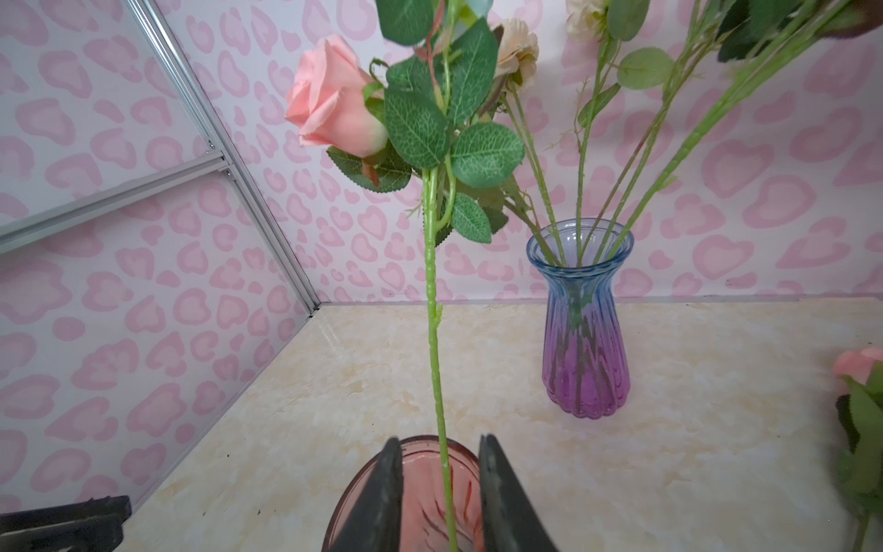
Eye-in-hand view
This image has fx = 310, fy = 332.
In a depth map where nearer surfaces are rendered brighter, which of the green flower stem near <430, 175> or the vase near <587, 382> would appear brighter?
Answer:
the green flower stem
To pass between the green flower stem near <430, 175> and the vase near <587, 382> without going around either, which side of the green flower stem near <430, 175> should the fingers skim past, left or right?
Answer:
right
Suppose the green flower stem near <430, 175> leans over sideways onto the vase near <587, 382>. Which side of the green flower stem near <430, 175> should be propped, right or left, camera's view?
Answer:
right
